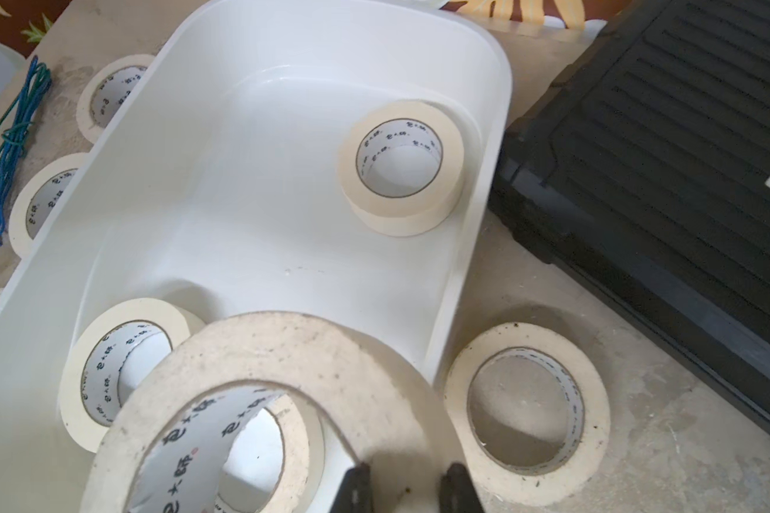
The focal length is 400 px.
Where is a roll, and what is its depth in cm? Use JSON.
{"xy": [400, 158], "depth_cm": 40.1}
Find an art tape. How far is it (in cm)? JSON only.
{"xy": [541, 483], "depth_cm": 26.5}
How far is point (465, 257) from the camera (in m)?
0.26
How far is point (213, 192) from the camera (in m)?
0.42
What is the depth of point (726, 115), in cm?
29.3
